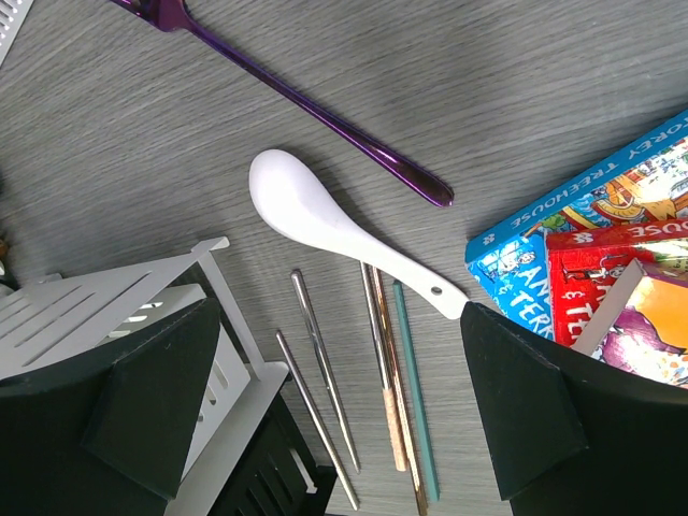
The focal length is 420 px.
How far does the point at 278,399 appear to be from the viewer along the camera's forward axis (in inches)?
12.18

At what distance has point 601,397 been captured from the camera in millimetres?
69

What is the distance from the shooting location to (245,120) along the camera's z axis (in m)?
0.217

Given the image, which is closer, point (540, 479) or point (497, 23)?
point (540, 479)

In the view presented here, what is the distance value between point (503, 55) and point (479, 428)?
21.9 centimetres

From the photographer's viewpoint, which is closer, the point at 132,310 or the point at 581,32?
the point at 581,32

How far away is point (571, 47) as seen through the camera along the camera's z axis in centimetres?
16.0

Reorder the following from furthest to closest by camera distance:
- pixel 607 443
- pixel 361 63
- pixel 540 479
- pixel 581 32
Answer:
pixel 361 63 > pixel 581 32 > pixel 540 479 > pixel 607 443

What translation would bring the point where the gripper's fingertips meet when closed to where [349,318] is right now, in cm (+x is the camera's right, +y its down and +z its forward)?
(0.5, 2.0, 10.9)

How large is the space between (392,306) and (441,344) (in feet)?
0.120

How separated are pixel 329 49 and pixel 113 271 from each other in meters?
0.193

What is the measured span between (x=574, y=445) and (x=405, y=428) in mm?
223

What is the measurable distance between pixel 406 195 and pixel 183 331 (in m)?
0.130

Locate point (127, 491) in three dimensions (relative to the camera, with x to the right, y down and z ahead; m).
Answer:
(-0.047, 0.050, 0.089)

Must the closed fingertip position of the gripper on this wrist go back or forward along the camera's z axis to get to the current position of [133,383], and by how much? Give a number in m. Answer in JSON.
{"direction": "back", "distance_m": 0.059}

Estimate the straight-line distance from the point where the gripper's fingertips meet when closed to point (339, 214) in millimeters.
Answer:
73

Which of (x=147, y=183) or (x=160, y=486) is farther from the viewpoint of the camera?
(x=147, y=183)

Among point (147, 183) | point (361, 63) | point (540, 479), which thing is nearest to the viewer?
point (540, 479)

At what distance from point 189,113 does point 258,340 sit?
6.02 inches

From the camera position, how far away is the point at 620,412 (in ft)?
0.209

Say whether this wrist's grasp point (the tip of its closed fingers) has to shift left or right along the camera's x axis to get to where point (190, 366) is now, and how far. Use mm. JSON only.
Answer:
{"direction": "left", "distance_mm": 43}

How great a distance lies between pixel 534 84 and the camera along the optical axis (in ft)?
0.557

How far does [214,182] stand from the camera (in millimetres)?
241

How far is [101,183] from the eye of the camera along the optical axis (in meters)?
0.267

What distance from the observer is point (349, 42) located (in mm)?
183

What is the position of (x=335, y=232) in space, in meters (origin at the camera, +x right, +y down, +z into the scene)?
(-0.005, -0.013, 0.214)

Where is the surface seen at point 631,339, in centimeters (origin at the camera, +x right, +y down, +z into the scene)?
(10.3, 2.9, 15.0)
